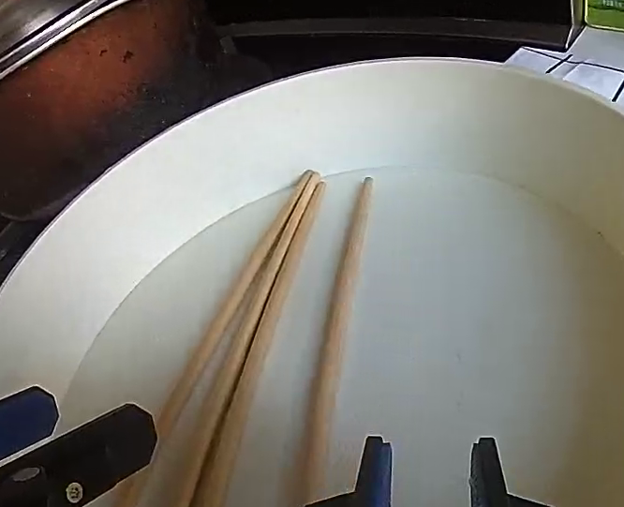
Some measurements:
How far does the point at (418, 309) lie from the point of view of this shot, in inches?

8.6 in.

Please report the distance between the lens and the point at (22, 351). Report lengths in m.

0.237 m.

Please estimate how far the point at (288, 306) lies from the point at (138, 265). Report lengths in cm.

9.6 cm.

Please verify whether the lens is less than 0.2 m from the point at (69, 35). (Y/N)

N.

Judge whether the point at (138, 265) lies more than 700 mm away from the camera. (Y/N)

N.

